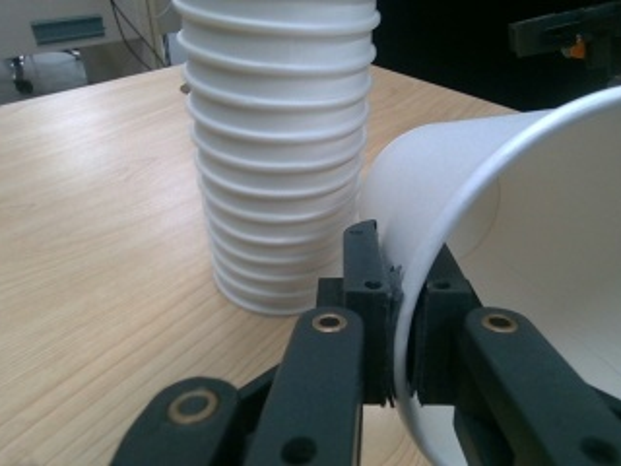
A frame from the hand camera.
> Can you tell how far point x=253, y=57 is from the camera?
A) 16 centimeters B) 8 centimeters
A) 16 centimeters
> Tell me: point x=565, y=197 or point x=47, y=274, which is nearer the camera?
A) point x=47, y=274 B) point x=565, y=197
B) point x=565, y=197
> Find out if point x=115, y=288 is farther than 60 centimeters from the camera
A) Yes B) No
B) No
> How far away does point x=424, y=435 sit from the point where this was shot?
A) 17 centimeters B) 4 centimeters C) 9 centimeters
C) 9 centimeters
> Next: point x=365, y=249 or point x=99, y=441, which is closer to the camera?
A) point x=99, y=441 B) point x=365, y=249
B) point x=365, y=249
